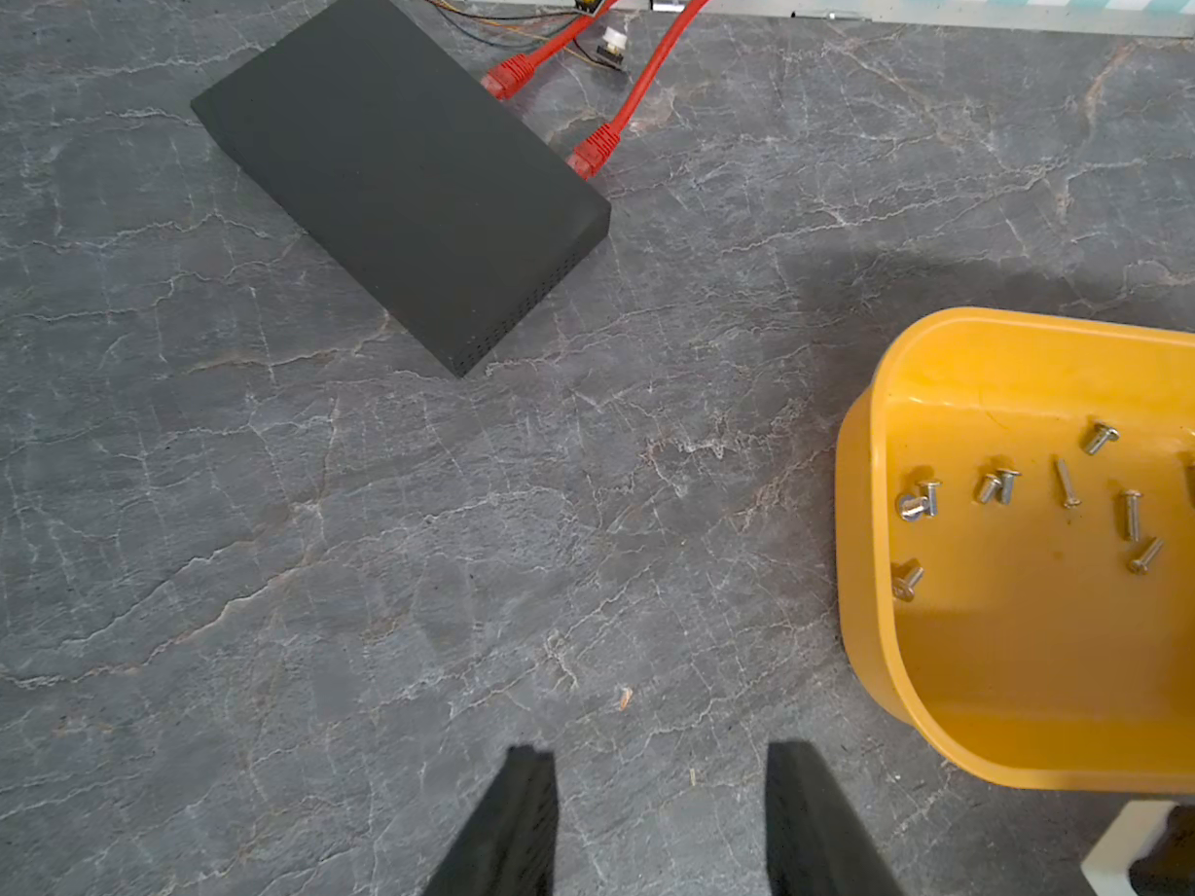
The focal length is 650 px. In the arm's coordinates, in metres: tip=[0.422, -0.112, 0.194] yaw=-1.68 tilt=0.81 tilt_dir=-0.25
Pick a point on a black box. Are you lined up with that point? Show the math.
Black box: at (405, 169)
Going straight down, the gripper lands at: (584, 702)
Error right in the picture: about -0.086 m
Error up in the picture: about 0.205 m
Picture right, in the arm's axes = (cos(yaw), sin(yaw)) = (cos(-1.68), sin(-1.68)) = (-0.109, -0.994)
Picture up, in the arm's axes = (-sin(yaw), cos(yaw)) = (0.994, -0.109)
Move = error right * picture right + error up * picture up = -0.086 * (-0.109, -0.994) + 0.205 * (0.994, -0.109) = (0.213, 0.063) m
Goal = tip + move = (0.422, -0.112) + (0.213, 0.063) = (0.635, -0.049) m
Distance to move = sqrt(0.213^2 + 0.063^2) = 0.222 m
Lined up (within 0.02 m)? 0.222 >= 0.02, so no
